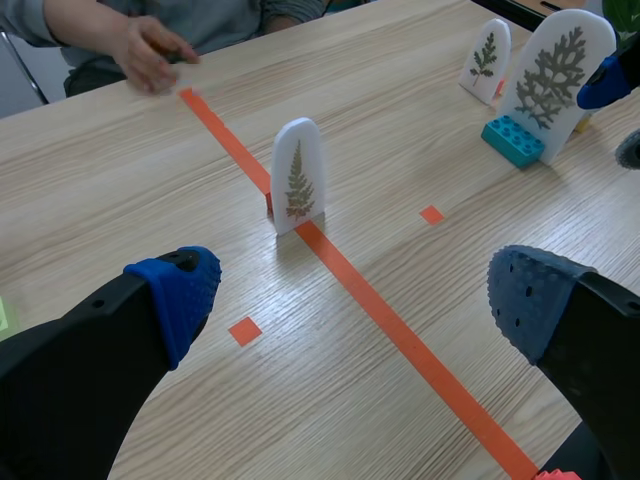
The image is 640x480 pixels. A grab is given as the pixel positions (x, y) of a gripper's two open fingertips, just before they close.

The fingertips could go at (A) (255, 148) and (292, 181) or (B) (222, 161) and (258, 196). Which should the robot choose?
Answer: A

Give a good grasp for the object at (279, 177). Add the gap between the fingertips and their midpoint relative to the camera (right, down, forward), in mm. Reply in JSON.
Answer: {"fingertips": [[258, 146], [325, 167]], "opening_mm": 61, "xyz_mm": [-26, -75, 322]}

